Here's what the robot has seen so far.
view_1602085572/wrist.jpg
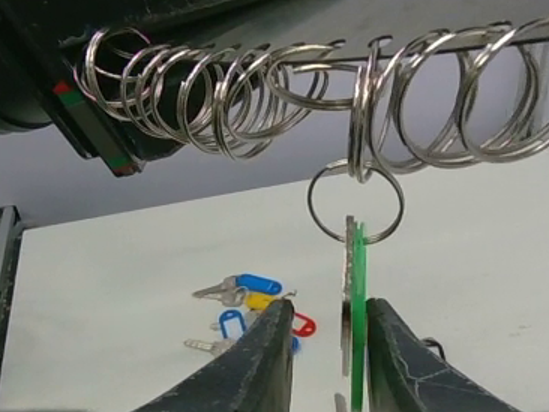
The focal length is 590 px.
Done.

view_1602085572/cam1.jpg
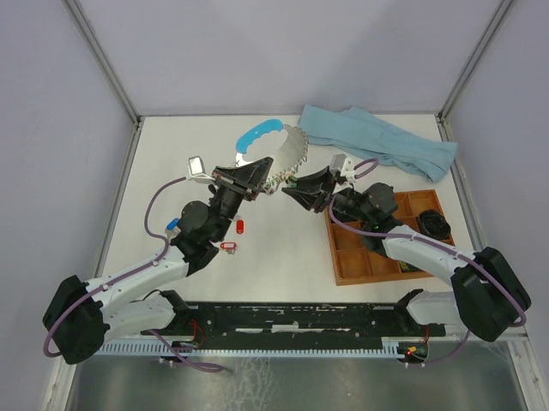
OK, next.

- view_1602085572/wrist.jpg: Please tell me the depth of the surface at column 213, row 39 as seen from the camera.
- roughly 13.5 cm
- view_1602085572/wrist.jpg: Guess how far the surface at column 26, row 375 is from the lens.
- roughly 51.7 cm
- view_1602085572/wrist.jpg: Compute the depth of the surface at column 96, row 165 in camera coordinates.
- roughly 75.4 cm
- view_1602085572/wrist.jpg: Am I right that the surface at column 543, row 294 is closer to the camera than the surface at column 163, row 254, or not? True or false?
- true
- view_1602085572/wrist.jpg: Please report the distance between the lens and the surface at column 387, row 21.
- roughly 10.0 cm
